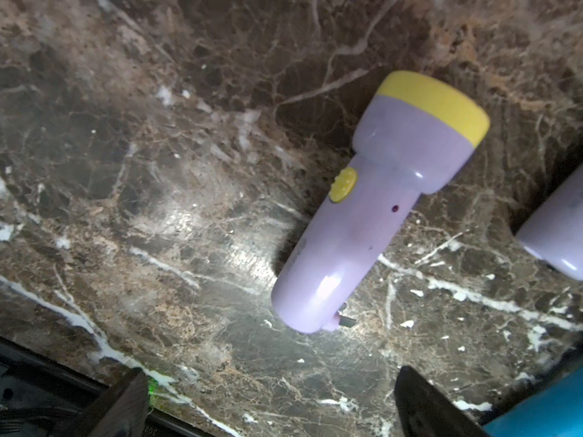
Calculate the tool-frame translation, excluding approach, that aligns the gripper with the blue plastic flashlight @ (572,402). right by 19.3 cm, down by 8.0 cm
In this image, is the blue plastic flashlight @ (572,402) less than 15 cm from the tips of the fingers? no
